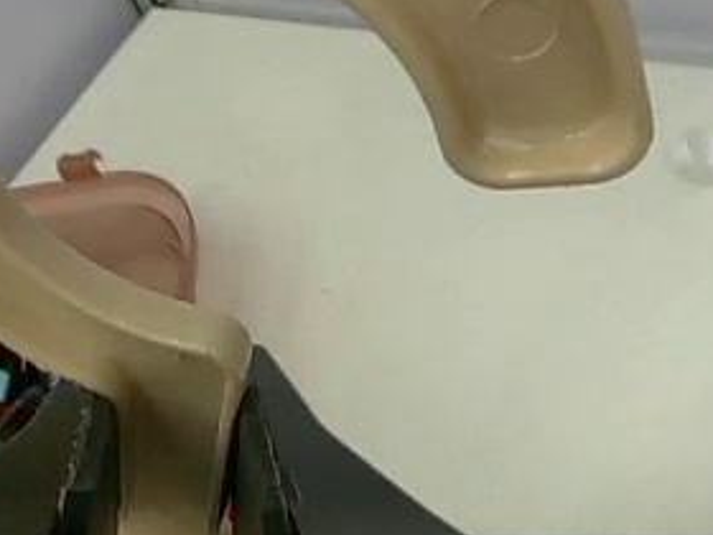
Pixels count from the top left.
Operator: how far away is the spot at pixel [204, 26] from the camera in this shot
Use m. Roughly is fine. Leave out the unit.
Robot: 1.06
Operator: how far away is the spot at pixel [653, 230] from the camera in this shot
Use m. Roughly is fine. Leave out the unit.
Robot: 0.73
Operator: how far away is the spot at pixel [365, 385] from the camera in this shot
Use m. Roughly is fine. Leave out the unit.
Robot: 0.72
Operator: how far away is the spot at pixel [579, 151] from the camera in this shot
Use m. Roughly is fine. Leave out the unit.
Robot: 0.10
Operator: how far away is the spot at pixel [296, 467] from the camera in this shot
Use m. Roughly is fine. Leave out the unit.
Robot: 0.10
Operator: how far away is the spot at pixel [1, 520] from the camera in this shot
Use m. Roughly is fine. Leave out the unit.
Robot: 0.08
